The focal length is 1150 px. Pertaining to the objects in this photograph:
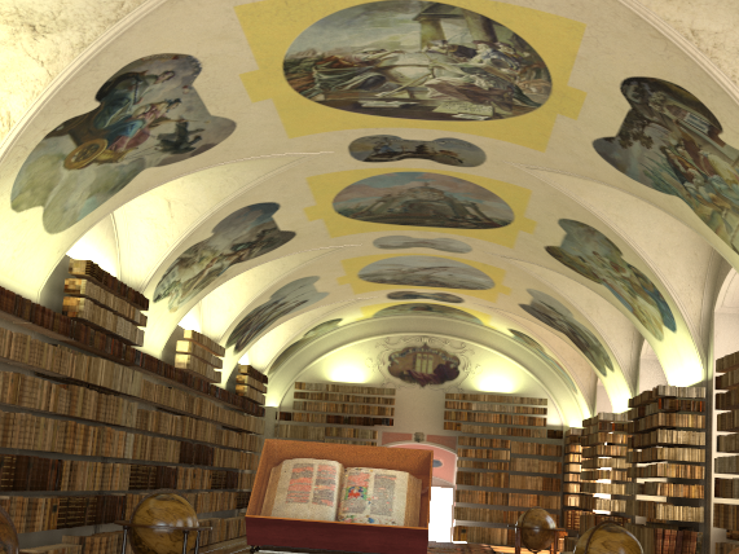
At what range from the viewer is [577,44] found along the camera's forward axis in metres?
14.1

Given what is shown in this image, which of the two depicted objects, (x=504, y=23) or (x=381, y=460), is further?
(x=504, y=23)

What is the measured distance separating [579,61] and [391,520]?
8.50m

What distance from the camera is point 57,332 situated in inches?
662

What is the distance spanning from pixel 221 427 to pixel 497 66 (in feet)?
65.9

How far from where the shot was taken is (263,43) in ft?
49.2

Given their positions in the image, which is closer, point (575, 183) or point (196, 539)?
point (196, 539)

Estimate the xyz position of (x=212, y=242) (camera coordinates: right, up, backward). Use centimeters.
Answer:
(-314, 69, -2309)

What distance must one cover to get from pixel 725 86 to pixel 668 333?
34.7ft

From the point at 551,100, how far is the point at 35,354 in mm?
8069

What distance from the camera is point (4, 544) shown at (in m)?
8.54

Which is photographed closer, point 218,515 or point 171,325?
point 171,325

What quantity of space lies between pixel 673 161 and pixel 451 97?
3445 mm

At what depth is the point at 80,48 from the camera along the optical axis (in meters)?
13.6

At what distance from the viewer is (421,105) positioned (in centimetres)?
1778

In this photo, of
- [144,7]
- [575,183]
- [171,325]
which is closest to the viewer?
[144,7]

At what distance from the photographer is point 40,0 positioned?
13.0m

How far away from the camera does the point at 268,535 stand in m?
7.91

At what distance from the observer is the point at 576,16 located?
43.9ft

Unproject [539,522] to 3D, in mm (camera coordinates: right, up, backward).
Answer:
(3726, -5381, -25211)

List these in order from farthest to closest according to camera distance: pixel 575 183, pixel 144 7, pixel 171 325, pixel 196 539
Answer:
pixel 171 325 > pixel 575 183 > pixel 196 539 > pixel 144 7

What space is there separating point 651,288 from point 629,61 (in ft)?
29.2

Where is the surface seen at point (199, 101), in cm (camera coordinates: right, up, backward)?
(-241, 250, -1635)
